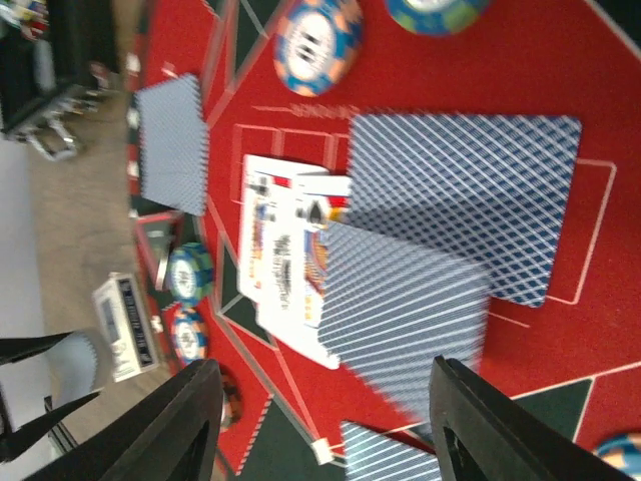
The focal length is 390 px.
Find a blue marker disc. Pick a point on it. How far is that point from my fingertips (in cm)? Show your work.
Where the fingertips would meet: pixel (325, 381), depth ≈ 9.5 cm
Blue marker disc: pixel (431, 17), depth ≈ 13.3 cm
Ahead = object depth - fingertip depth = 13.3 - 9.5 = 3.8 cm
Right of the fingertips ≈ 3.7 cm
Down from the fingertips ≈ -11.1 cm
Straight-line distance = sqrt(ahead^2 + right^2 + down^2) = sqrt(3.8^2 + 3.7^2 + (-11.1)^2) = 12.3 cm
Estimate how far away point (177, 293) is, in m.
0.276
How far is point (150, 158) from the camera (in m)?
0.306
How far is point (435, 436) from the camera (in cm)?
9.0
